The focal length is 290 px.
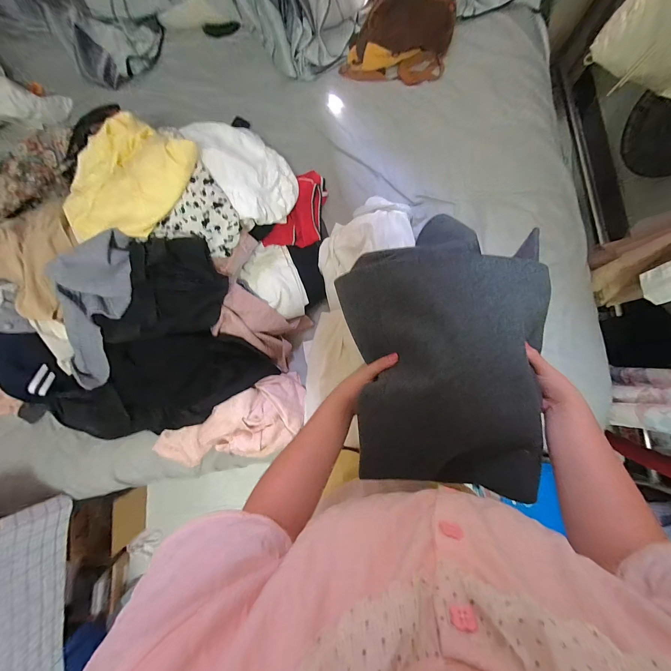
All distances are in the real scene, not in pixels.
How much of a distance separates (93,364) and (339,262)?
626 millimetres

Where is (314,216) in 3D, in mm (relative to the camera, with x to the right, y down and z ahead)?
(-61, -344, 854)

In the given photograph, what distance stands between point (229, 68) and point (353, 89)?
1.319 feet

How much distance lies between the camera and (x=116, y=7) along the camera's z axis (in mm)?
885

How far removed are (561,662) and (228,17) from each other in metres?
1.454

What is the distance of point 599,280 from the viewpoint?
2.747 feet

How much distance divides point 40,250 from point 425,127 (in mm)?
1036

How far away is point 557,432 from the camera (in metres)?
0.400

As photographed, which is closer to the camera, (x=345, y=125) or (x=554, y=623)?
(x=554, y=623)

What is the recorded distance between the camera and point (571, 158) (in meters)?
1.073

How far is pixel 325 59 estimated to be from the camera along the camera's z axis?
897mm

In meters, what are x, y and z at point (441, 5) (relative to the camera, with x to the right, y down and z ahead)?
(0.296, -0.923, 0.825)

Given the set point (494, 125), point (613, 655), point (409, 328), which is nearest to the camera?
point (613, 655)

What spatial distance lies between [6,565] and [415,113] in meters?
1.547

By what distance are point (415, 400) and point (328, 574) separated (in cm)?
21.1

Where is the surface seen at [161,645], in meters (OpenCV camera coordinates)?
(-0.091, 0.162, 0.154)

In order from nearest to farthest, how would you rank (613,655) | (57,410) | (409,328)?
(613,655) < (409,328) < (57,410)

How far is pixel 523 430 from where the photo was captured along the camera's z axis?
15.20 inches

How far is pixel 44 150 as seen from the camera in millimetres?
674

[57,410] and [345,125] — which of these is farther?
[345,125]

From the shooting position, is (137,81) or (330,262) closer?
(330,262)

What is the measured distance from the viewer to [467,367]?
14.59 inches

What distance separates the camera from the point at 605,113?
43.20 inches
